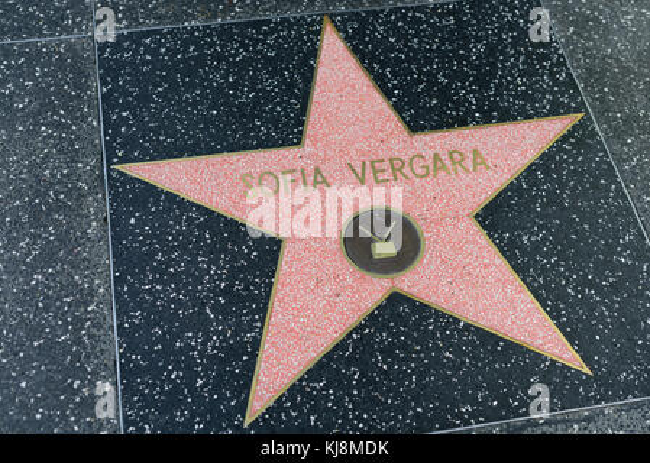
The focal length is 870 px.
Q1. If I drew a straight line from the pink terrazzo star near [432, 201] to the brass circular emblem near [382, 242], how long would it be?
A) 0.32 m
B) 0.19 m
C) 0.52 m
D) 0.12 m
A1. D

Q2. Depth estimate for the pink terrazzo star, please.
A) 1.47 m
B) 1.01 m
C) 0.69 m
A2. A

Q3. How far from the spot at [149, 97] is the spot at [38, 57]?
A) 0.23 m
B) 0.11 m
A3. A

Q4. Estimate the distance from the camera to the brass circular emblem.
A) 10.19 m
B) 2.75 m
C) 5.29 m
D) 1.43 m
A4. D

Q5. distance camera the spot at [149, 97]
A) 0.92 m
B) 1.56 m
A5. B

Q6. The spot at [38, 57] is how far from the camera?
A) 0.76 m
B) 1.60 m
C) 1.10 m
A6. B

